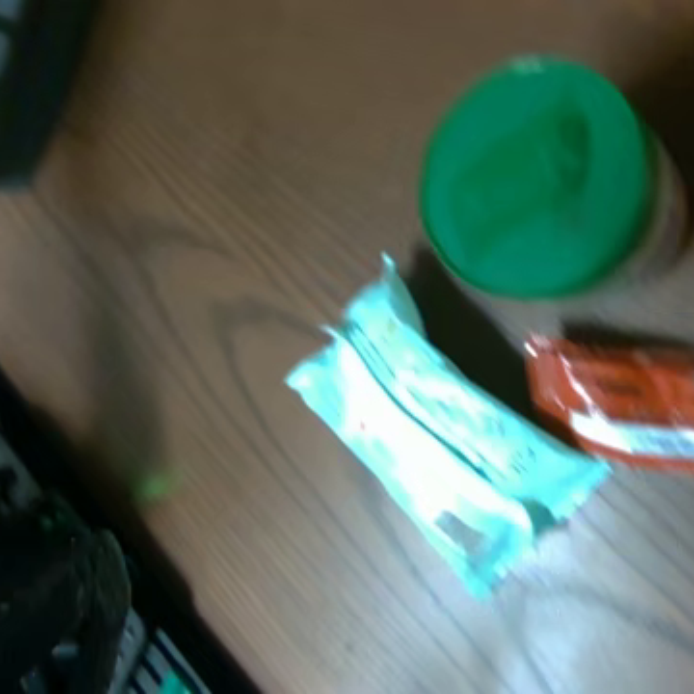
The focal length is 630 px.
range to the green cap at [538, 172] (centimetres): 16.7
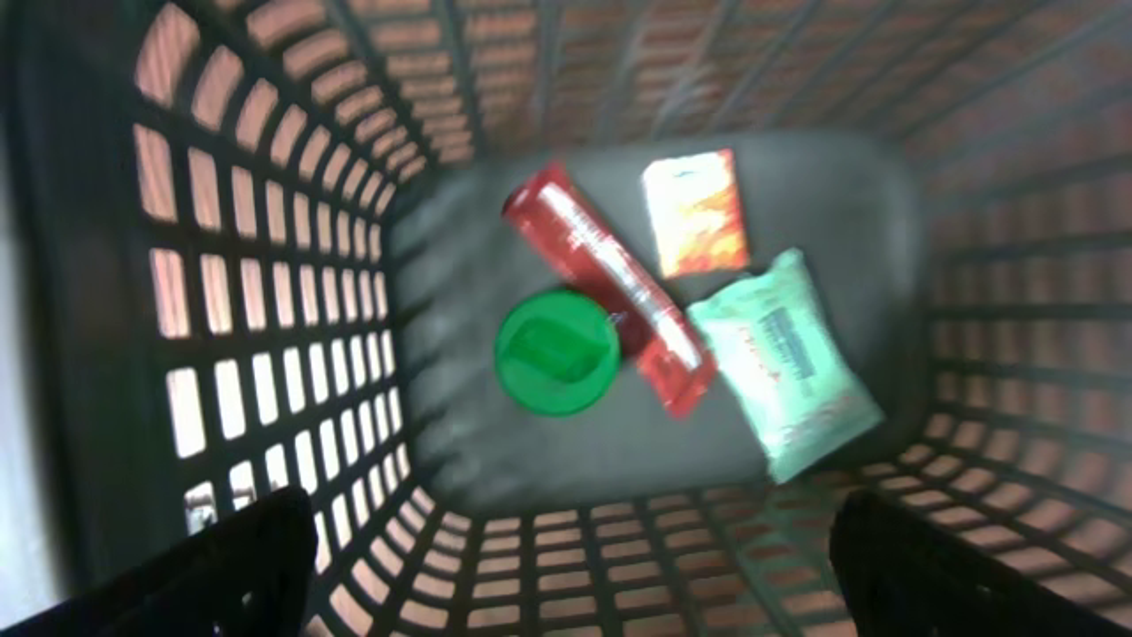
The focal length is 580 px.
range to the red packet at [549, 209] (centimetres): 36.2
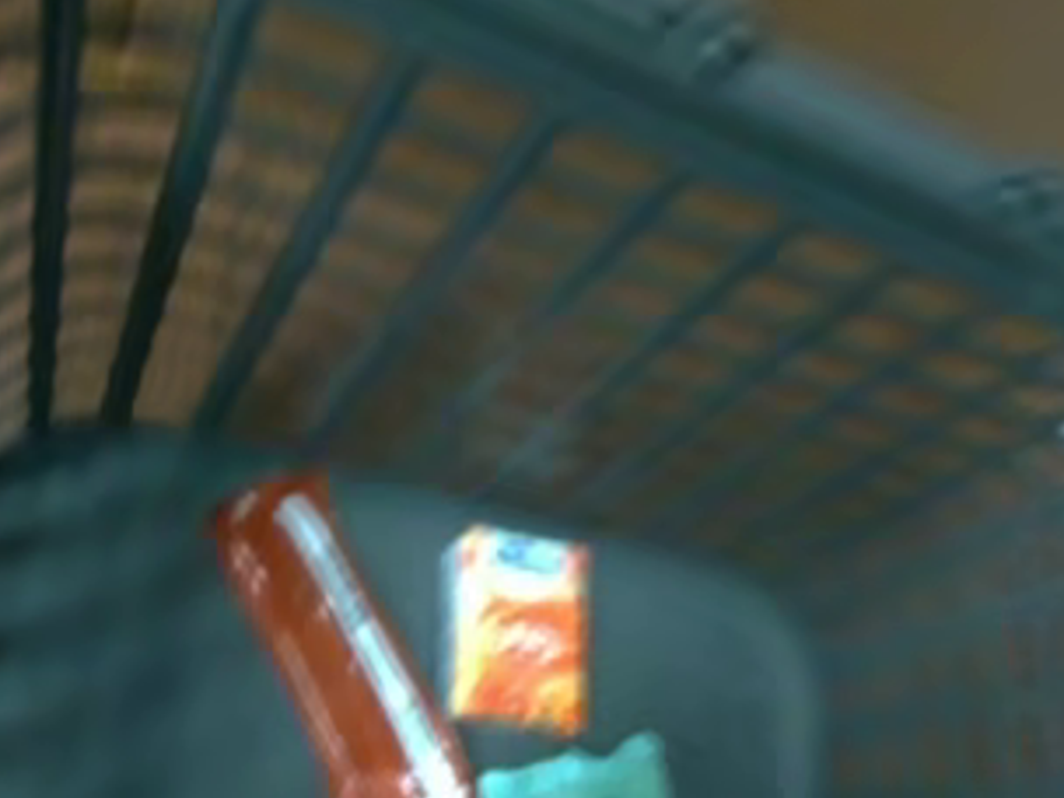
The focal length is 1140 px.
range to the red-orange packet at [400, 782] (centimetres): 40.4
